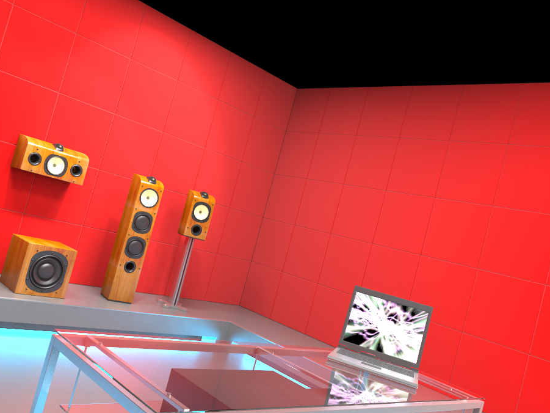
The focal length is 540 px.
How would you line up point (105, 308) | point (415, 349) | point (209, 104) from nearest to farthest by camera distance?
1. point (415, 349)
2. point (105, 308)
3. point (209, 104)

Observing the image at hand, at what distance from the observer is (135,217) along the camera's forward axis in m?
4.35

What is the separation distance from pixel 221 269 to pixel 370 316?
3521mm

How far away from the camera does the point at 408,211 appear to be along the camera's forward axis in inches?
187

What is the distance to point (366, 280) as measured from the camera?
487 centimetres

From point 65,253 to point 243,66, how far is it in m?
2.68

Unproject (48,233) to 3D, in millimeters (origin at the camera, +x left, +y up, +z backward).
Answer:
(1854, -217, -4401)

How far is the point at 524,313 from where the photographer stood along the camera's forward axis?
3.89 metres

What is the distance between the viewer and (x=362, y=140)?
207 inches

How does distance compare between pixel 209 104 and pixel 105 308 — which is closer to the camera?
pixel 105 308

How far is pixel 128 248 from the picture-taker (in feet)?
14.2

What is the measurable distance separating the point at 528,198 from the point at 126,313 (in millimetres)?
3135

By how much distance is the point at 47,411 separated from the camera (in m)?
2.58

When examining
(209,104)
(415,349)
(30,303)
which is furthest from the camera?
(209,104)

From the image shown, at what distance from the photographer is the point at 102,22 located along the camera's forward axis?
445cm

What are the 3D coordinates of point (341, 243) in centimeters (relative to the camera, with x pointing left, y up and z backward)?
(-63, -35, -516)

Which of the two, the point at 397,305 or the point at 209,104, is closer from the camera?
the point at 397,305

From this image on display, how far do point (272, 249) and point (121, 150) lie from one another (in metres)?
1.94

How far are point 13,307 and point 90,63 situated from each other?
6.75 ft

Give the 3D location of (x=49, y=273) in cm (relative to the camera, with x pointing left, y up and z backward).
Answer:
(160, -48, -383)

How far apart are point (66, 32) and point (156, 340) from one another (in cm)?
343

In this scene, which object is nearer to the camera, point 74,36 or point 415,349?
point 415,349

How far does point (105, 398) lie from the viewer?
2.95 meters
